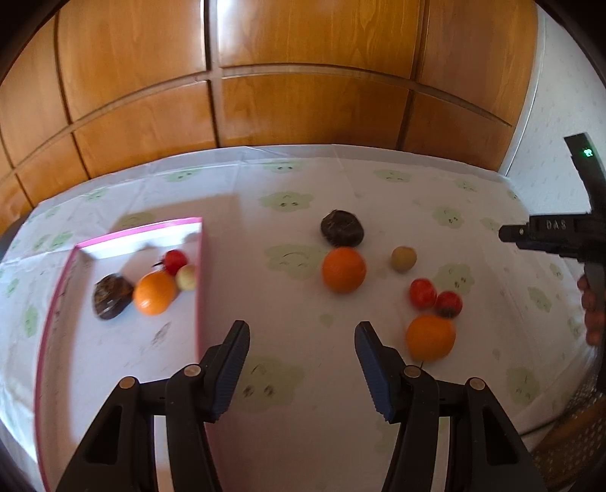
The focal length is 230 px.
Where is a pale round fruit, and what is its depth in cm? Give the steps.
Location: (402, 257)
Edge pixels: (400, 273), (406, 246)
Apparent size = √((406 − 400)² + (273 − 246)²) = 28 px
Physical size ≈ 2.7 cm
Distance from the camera = focal length × physical size / apparent size = 230 × 2.7 / 28 = 22.2 cm
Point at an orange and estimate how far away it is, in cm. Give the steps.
Location: (344, 267)
Edge pixels: (343, 247), (343, 293)
Apparent size = 293 − 247 = 46 px
Physical size ≈ 3.9 cm
Distance from the camera = focal length × physical size / apparent size = 230 × 3.9 / 46 = 19.5 cm
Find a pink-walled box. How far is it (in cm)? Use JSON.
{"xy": [121, 351], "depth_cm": 14.7}
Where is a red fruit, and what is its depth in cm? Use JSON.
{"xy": [421, 293], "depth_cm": 18.9}
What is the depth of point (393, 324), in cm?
18.8
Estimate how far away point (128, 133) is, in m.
0.331
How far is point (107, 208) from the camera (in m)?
0.276
